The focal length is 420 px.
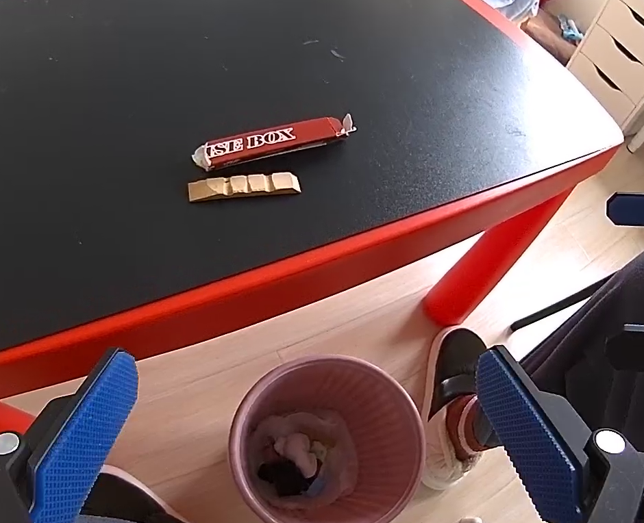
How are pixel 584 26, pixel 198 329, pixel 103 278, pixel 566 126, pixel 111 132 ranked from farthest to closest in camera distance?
pixel 584 26
pixel 566 126
pixel 111 132
pixel 198 329
pixel 103 278

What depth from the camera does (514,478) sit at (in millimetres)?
611

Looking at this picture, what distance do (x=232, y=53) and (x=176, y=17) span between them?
79 millimetres

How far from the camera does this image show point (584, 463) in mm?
62

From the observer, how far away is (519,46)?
1.340 ft

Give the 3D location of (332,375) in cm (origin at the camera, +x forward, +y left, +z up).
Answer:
(48.6, -1.3, -13.5)

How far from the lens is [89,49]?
0.861 ft

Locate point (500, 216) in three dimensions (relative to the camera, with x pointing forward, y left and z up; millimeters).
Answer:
(286, -130, 31)

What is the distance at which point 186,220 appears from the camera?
204 mm

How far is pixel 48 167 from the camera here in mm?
202

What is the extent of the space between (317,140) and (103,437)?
0.191 meters

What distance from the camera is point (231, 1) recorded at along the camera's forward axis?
33.1 cm

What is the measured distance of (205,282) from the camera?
18.9 centimetres

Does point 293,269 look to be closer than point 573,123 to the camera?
Yes

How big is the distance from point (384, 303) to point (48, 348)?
2.068ft

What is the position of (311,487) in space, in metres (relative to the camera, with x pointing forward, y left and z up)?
(0.537, 0.013, -0.320)

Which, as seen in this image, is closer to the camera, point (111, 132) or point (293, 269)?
point (293, 269)

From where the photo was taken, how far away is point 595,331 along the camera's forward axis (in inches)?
11.54

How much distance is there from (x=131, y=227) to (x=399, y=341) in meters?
0.584

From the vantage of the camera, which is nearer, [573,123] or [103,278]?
[103,278]

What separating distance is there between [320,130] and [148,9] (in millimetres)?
224

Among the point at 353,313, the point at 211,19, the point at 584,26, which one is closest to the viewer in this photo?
the point at 211,19

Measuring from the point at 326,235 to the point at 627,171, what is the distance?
1515 millimetres
